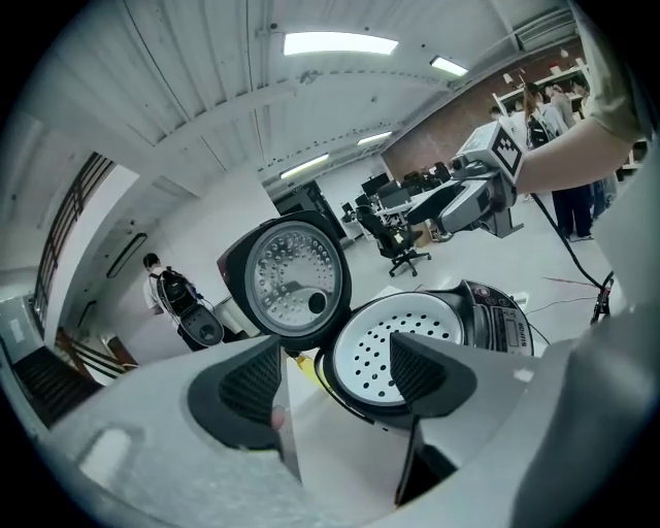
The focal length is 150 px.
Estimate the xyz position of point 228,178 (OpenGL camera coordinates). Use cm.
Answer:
(-177.1, 136.7, -217.9)

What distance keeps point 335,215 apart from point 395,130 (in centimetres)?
343.9

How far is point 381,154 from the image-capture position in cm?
537.9

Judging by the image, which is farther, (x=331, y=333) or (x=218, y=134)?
(x=218, y=134)

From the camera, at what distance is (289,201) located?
15.477 ft

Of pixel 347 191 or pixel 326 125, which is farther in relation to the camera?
pixel 347 191

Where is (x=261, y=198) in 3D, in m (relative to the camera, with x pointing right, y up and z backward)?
(-1.218, 1.040, -2.426)

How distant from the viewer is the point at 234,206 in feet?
7.414

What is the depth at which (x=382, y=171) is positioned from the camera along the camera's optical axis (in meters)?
5.424

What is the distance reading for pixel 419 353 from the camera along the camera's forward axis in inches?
2.29

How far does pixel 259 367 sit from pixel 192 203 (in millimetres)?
3157

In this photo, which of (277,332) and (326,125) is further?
(326,125)

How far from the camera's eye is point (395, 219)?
129.54 inches

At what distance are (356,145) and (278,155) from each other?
2.484 meters

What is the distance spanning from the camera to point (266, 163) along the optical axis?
2.811 m

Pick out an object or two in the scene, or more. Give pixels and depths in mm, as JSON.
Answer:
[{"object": "perforated tray", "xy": [370, 347], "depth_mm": 303}]

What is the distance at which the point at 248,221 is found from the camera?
2.363m

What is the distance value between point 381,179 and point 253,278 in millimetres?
6007
